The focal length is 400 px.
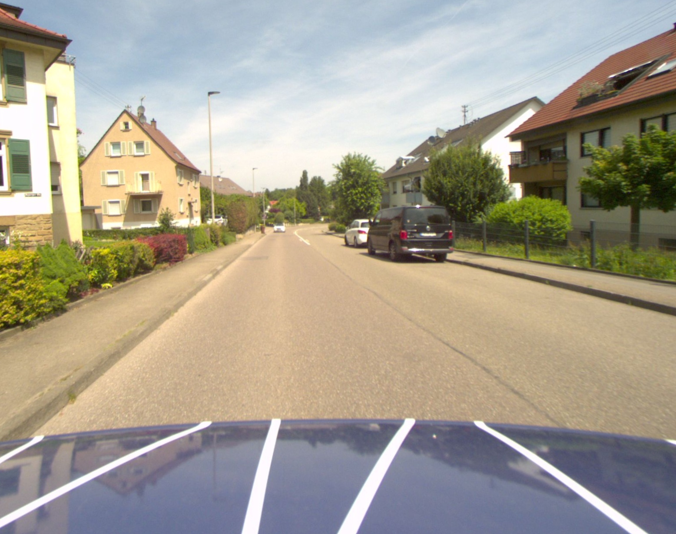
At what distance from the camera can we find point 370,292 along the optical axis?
9.07m

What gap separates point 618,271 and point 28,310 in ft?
38.4

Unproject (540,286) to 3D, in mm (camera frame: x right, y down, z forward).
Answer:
(4413, 374, 9853)

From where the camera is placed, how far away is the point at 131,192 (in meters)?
33.6

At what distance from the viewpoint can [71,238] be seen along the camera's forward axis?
53.9 feet

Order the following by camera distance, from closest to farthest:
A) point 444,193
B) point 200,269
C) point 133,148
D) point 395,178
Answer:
1. point 200,269
2. point 444,193
3. point 133,148
4. point 395,178

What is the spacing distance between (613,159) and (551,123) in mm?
11562

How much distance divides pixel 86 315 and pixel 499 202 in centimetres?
2171

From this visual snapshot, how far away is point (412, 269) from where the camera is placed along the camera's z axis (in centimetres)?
1316

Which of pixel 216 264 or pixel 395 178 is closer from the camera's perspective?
pixel 216 264

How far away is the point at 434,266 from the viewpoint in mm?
13935

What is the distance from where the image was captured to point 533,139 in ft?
85.0

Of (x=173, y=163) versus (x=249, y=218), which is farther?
(x=249, y=218)

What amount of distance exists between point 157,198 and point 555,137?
30675 mm

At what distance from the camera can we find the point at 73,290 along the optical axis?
19.1ft

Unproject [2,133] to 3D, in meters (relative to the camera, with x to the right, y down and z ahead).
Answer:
(-11.23, -4.40, 11.21)

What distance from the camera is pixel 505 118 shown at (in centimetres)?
3268

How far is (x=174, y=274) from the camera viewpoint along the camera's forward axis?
10.6 metres

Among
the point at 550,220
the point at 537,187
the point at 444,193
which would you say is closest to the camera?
the point at 550,220

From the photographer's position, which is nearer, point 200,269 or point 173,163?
point 200,269

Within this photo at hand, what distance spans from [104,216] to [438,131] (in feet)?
121

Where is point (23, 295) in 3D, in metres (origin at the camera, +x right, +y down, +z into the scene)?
(-4.03, 0.38, 4.55)

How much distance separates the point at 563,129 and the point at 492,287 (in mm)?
17239
